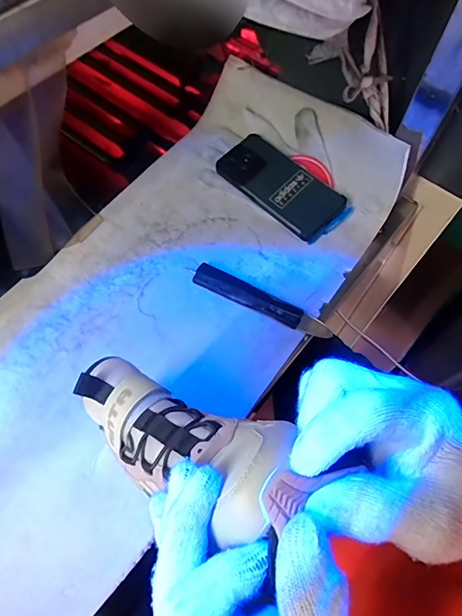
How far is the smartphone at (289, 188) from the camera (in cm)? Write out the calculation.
Opposite edges: (231, 148), (330, 225)
Real size parallel to the image plane ≈ 16.1 cm
Size in pixels = √((330 − 231)² + (225 − 148)²) = 125 px
Focal length ≈ 440 px
Depth = focal length × real size / size in pixels = 440 × 16.1 / 125 = 56.7 cm
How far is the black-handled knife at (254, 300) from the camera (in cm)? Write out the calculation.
Opposite edges: (195, 271), (332, 336)
Real size parallel to the image plane ≈ 17.4 cm
Size in pixels = √((332 − 195)² + (336 − 271)²) = 152 px
Depth = focal length × real size / size in pixels = 440 × 17.4 / 152 = 50.4 cm
